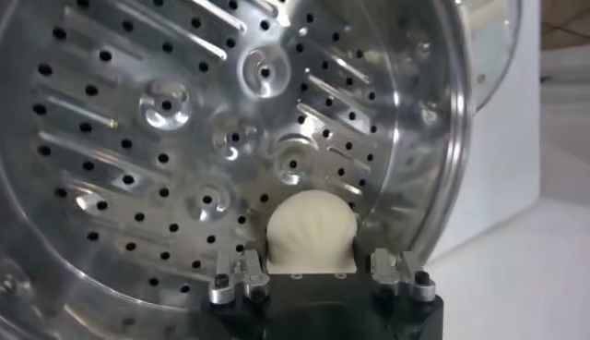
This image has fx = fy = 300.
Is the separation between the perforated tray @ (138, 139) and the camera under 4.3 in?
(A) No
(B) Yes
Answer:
(A) No
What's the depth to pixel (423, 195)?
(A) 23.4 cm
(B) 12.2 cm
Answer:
(A) 23.4 cm
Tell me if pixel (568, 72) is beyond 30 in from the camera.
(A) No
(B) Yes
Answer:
(B) Yes
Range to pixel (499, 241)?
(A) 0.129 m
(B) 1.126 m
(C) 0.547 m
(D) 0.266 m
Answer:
(C) 0.547 m
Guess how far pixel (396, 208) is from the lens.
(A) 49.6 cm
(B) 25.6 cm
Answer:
(B) 25.6 cm
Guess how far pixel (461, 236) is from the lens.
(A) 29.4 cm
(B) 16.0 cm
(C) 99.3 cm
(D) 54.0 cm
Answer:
(D) 54.0 cm
